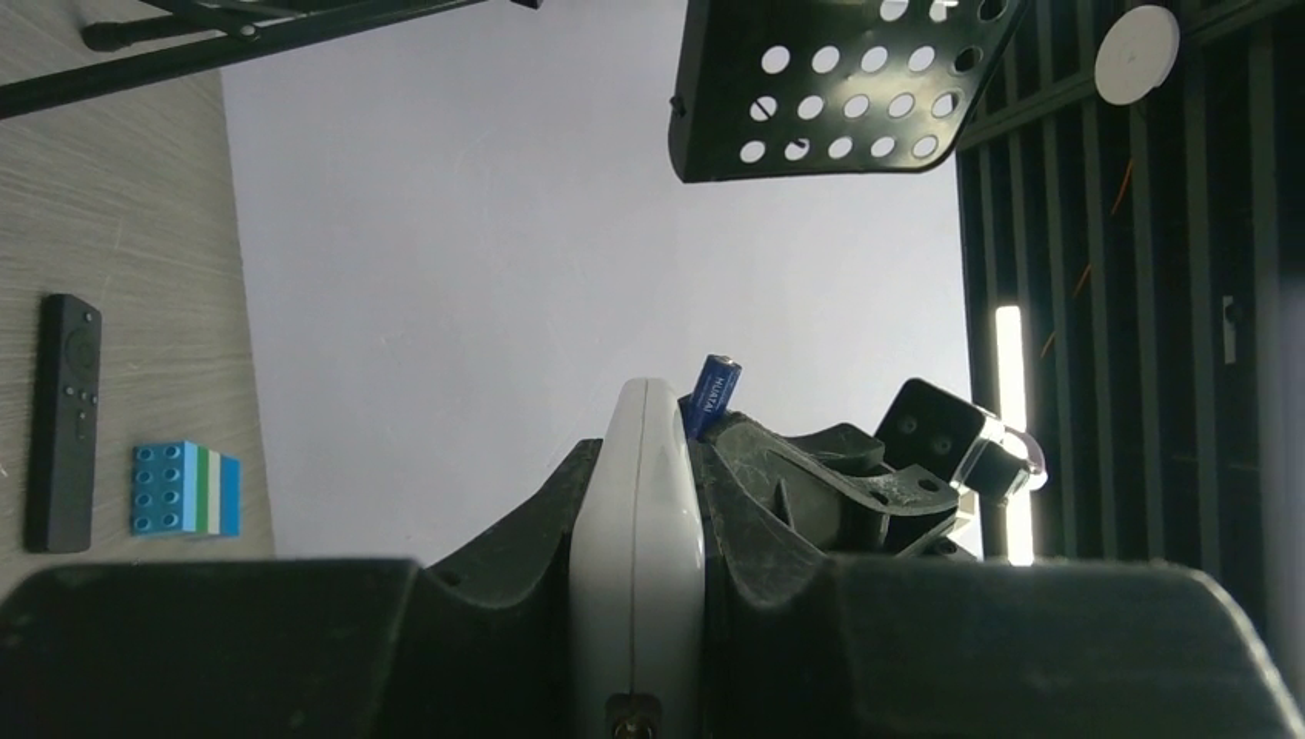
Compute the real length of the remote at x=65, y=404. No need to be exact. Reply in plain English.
Measured end to end, the remote at x=65, y=404 is approximately 149mm.

